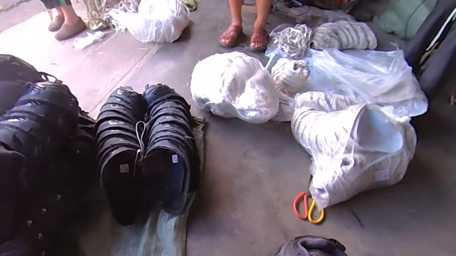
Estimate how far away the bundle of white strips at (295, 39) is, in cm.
150.5
